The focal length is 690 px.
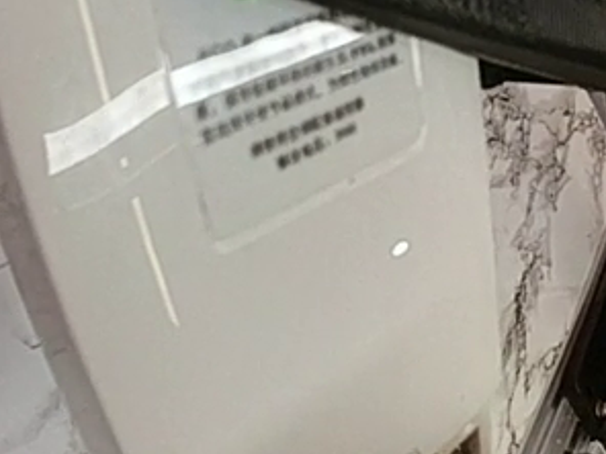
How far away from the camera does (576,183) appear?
0.48 m

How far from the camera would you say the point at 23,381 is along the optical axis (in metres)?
0.19

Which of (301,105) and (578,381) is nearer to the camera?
(301,105)

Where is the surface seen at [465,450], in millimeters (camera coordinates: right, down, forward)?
(22, 31, 90)

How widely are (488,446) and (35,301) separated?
6.5cm

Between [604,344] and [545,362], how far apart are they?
0.199ft

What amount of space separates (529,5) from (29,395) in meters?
0.18

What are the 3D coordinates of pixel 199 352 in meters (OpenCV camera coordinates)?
(-0.009, 0.011, 0.061)

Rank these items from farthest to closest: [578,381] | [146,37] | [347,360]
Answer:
[578,381] → [347,360] → [146,37]

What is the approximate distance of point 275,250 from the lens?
0.06 meters

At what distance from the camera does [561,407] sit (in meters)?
0.38

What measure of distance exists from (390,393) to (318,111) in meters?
0.04

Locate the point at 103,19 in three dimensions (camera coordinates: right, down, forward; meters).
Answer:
(-0.015, -0.015, 0.047)

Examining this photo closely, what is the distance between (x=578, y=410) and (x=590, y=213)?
0.16 meters

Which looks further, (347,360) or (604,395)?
(604,395)

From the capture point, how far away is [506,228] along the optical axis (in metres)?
0.39

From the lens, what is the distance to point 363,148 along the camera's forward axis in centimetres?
6.4

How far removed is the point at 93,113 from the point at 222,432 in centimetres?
3.3

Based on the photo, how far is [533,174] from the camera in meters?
0.43

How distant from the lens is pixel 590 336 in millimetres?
409

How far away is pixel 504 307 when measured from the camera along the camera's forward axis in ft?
1.22

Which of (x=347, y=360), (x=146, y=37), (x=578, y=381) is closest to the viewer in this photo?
(x=146, y=37)
